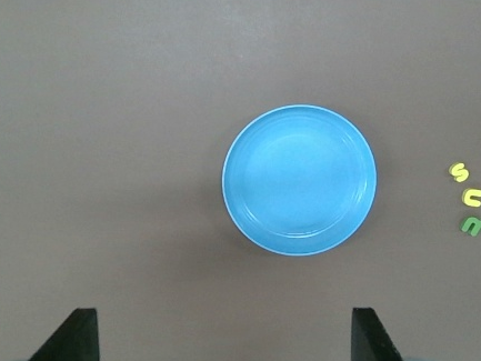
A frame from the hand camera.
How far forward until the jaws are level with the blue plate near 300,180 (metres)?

Approx. 0.405 metres

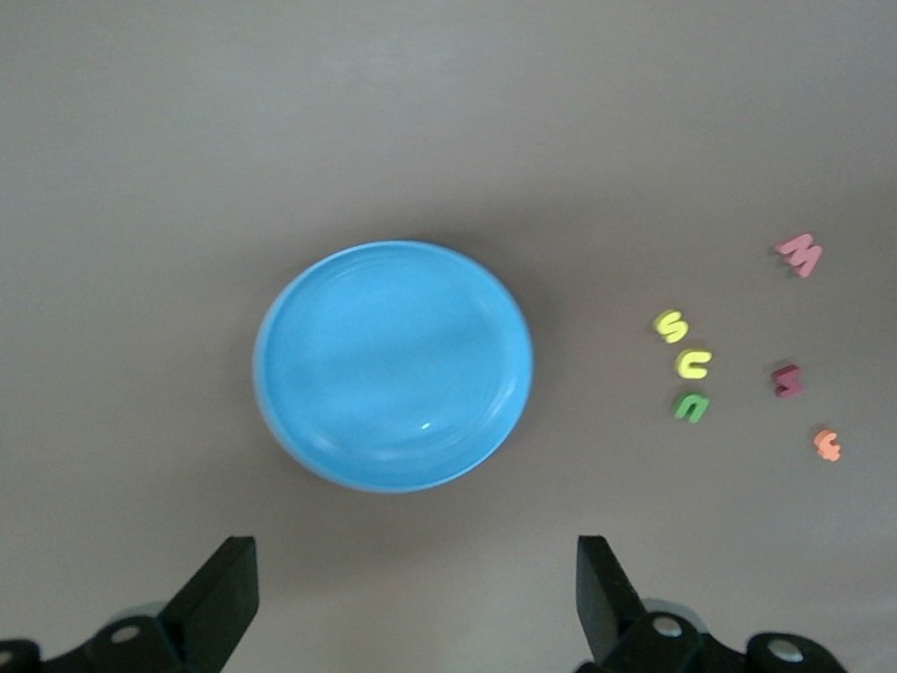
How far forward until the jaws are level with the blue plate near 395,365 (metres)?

Approx. 0.251 metres

